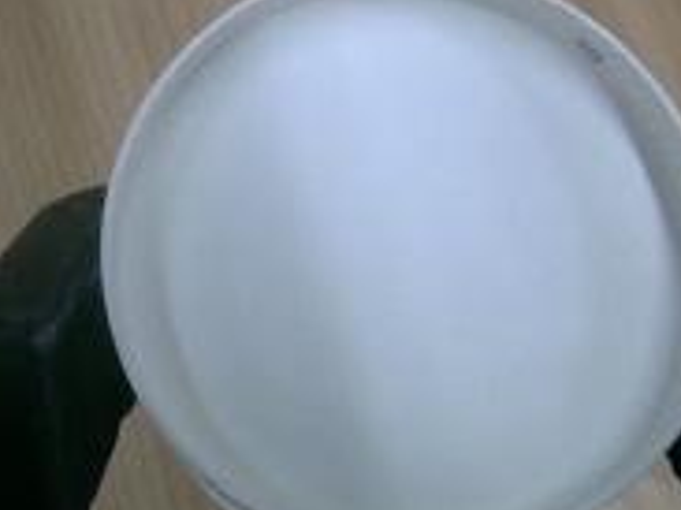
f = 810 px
What is the depth value of the topmost cup at (414,255)? Answer: Around 7.7 cm.
Guess how far pixel (437,72) is from the lens. Answer: About 7.9 cm.
Could you estimate how far pixel (146,292) is from the camera? Answer: Roughly 7.4 cm from the viewpoint.
Estimate, in the real 3D scene, the distance from pixel (519,344) to the topmost cup at (414,255). Answer: I'd say 1.3 cm.
Work out how far pixel (519,344) is from the camera's viewpoint. Answer: Pixel (519,344) sits about 7.6 cm away.
depth from camera for pixel (210,351) Answer: Pixel (210,351) sits about 7.5 cm away.
